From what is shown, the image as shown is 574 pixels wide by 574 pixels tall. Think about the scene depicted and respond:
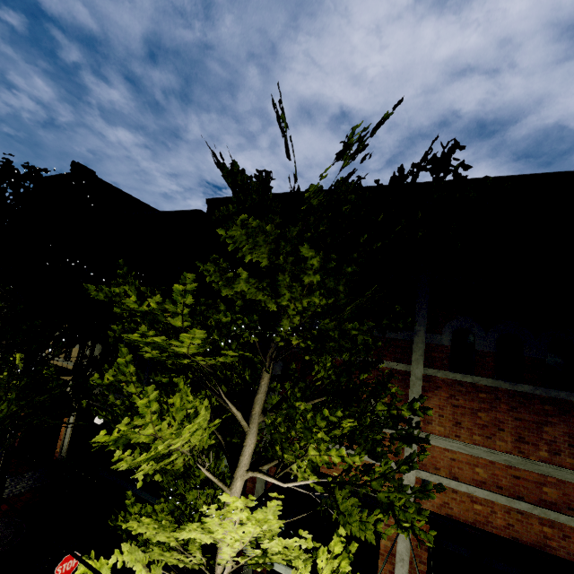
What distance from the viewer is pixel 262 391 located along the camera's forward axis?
5164 mm

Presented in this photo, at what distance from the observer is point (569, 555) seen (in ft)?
19.4

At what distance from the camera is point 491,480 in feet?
21.8

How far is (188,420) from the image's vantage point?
376 centimetres

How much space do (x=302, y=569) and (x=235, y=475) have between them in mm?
1769

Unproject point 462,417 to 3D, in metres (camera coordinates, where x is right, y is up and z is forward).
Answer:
(4.34, -3.23, 7.10)

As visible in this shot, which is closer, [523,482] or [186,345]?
[186,345]

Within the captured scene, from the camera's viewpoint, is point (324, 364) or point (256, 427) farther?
point (256, 427)

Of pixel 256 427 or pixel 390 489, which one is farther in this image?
pixel 256 427

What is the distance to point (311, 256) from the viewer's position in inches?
149

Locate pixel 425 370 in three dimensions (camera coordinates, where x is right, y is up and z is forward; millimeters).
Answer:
(3642, -2204, 7543)

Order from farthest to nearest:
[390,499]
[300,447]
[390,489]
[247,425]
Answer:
[247,425]
[300,447]
[390,489]
[390,499]

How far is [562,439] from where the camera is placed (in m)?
6.30

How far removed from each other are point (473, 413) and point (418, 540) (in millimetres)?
5125

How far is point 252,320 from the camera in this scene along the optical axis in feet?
12.9

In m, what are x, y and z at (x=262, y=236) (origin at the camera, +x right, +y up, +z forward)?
(-0.31, 0.64, 3.60)

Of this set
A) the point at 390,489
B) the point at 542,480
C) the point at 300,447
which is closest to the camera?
the point at 390,489

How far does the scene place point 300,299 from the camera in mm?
4184

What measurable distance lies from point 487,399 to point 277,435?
571 cm

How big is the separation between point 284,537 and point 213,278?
8.65 meters

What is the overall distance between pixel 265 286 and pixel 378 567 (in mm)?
8054

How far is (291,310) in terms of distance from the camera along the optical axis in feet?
14.2

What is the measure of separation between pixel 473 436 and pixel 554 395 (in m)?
1.96
